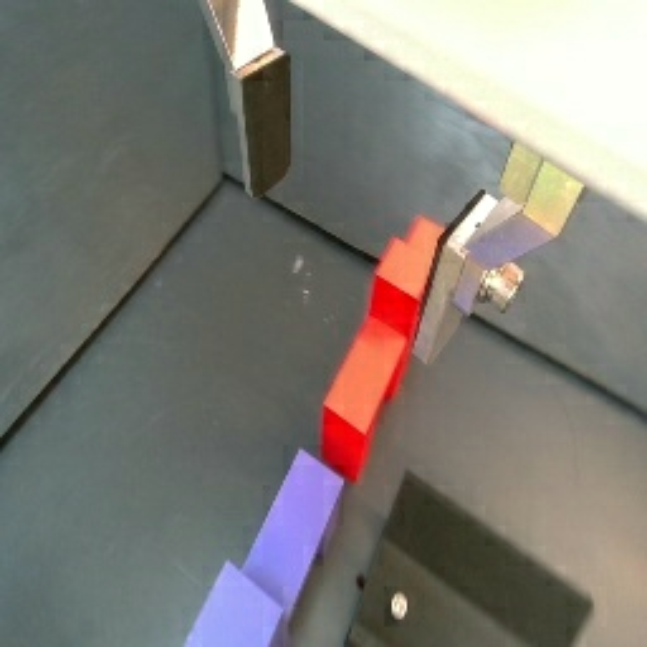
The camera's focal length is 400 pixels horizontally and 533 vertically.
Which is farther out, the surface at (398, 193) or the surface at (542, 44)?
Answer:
The surface at (398, 193)
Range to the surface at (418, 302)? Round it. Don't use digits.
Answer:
Twenty-five centimetres
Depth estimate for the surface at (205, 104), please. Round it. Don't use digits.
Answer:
Forty-three centimetres
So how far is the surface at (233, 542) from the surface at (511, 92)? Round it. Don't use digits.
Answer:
Twenty-seven centimetres
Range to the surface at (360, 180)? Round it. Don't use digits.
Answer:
Thirty-nine centimetres
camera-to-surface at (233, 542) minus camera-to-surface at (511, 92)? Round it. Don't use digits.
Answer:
Twenty-one centimetres
